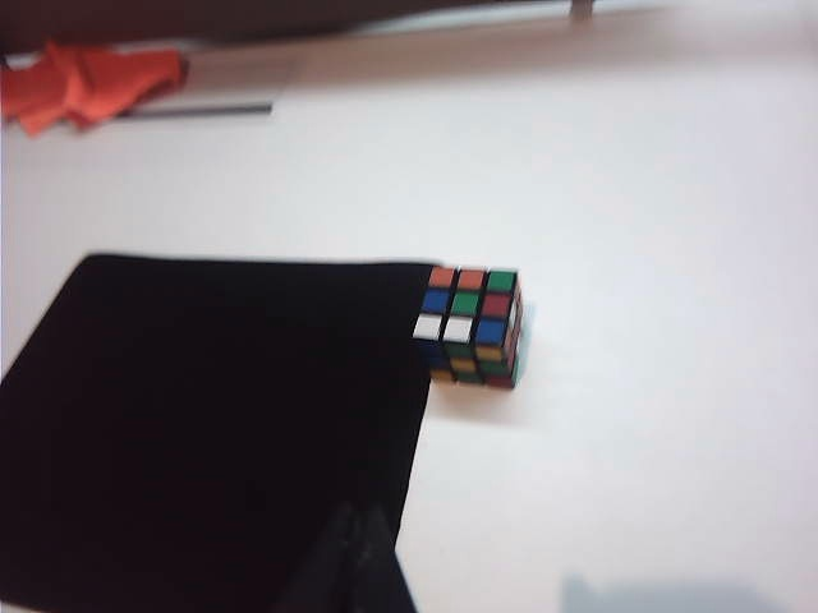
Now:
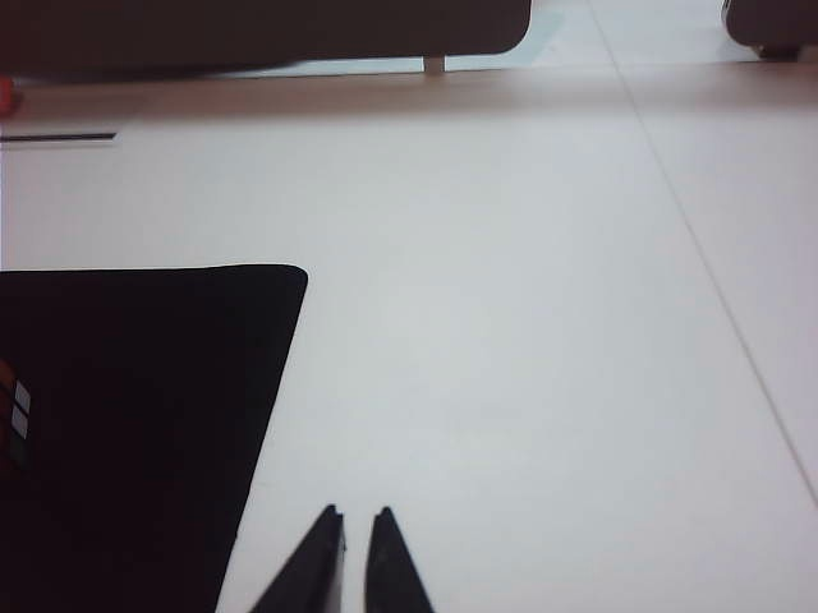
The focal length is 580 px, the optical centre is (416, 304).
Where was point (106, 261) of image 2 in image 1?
[277, 252]
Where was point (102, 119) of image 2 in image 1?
[260, 88]
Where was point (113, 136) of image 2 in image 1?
[269, 107]
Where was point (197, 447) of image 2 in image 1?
[361, 447]
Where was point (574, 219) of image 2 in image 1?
[730, 213]
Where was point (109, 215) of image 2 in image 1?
[275, 201]
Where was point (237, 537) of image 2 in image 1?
[395, 532]
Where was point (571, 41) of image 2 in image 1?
out of view
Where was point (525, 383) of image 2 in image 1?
[657, 411]
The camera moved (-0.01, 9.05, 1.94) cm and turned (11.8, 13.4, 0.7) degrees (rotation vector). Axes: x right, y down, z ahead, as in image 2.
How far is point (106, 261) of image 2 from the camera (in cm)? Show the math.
In image 1: (277, 252)
Lens distortion: small
With the camera's turn undone = (277, 252) rotated by (-11.8, -13.4, -0.7) degrees = (121, 376)
Parallax in y = 376 - 261 = 115 px
Pixels from centre = 376 - 304 = 72 px
Depth = (focal length × move down - pixels from centre × move ahead) / parallax = (580 × 9.05 - 72 × 1.94) / 115 = (5249 - 139.68) / 115 = 5109.32 / 115 = 44.4 cm
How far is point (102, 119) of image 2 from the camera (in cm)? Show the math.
In image 1: (260, 88)
Lens distortion: small
With the camera's turn undone = (260, 88) rotated by (-11.8, -13.4, -0.7) degrees = (113, 206)
Parallax in y = 206 - 119 = 87 px
Pixels from centre = 206 - 304 = -98 px
Depth = (focal length × move down - pixels from centre × move ahead) / parallax = (580 × 9.05 - (-98) × 1.94) / 87 = (5249 - (-190.12)) / 87 = 5439.12 / 87 = 62.5 cm
